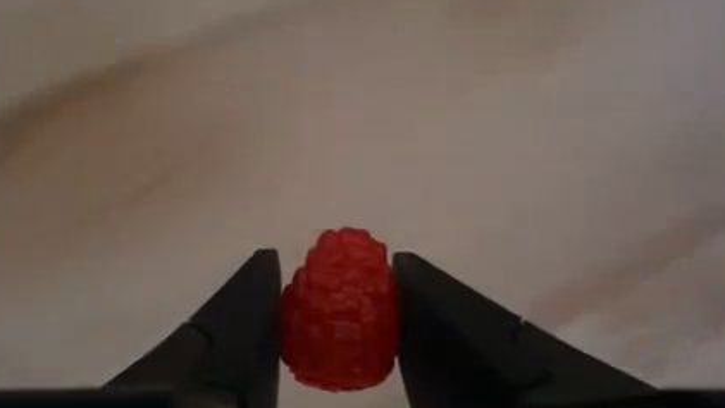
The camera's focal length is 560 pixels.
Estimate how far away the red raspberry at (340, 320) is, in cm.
9.8
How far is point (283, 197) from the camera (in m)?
0.16
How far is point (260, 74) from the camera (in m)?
0.15
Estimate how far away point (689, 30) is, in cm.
19.3
